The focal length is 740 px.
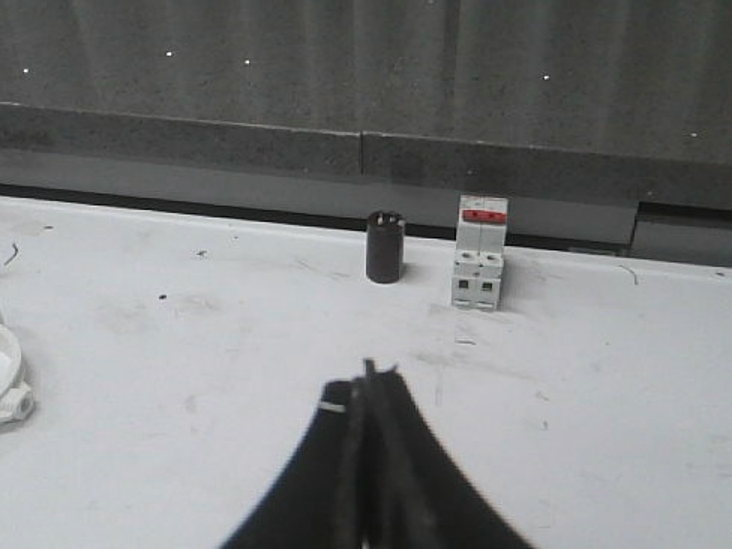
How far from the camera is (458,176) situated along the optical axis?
0.602 m

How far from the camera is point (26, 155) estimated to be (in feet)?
2.194

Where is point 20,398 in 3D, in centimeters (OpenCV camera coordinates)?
(-21.2, 7.5, 45.8)

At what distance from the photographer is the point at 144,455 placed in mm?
442

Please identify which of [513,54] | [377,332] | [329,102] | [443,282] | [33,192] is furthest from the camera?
[513,54]

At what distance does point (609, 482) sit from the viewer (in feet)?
1.414

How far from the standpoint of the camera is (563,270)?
605mm

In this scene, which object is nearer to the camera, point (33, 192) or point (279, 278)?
point (279, 278)

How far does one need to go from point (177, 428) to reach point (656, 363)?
12.60 inches

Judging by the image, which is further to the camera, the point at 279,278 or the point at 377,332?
the point at 279,278

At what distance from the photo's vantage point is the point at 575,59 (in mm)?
752

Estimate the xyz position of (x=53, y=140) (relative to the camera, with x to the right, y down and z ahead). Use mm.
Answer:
(-277, -119, 648)

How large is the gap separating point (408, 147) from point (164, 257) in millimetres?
222

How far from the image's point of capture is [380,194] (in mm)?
632

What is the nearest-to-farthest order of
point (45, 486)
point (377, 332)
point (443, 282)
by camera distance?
point (45, 486)
point (377, 332)
point (443, 282)

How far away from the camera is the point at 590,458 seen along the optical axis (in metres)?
0.445

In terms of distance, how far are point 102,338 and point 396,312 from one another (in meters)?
0.213

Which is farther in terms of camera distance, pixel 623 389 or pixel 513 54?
pixel 513 54

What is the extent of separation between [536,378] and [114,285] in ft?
1.069

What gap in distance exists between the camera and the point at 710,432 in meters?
0.463

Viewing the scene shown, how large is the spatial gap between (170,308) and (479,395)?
0.238 meters

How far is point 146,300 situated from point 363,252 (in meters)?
0.180

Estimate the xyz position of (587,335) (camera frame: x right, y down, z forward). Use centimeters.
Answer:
(15.9, 4.3, 53.8)
